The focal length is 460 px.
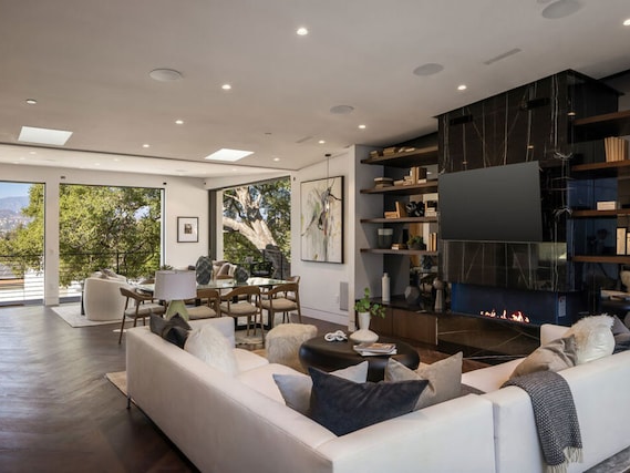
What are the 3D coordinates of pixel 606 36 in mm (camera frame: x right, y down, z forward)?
(2120, -1459, 3261)

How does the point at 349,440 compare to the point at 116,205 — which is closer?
the point at 349,440

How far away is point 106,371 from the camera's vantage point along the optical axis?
4.82 meters

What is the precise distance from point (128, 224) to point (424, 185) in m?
8.45

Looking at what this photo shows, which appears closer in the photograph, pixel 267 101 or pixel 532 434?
pixel 532 434

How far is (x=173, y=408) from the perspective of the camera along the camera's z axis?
9.36ft

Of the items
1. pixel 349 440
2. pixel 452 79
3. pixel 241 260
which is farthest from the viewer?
pixel 241 260

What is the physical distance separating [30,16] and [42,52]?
2.04 feet

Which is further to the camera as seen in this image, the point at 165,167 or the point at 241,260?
the point at 241,260

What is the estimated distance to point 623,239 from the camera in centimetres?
402

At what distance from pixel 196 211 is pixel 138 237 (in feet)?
5.24

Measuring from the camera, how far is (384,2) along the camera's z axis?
2.75 meters

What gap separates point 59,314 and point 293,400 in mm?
7734

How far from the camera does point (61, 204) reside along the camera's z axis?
432 inches

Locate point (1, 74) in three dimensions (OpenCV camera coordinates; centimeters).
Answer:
(-262, -135, 392)

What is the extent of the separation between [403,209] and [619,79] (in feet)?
9.92

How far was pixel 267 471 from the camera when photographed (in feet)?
6.21

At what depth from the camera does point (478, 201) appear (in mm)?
4843

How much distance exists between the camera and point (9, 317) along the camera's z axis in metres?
8.03

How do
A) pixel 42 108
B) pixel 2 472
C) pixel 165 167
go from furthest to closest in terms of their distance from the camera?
pixel 165 167 > pixel 42 108 > pixel 2 472

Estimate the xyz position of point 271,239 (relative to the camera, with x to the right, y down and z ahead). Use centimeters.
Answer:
(-130, 10, 1387)

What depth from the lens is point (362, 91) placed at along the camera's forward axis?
174 inches

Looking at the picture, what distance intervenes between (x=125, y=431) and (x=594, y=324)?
10.8 feet
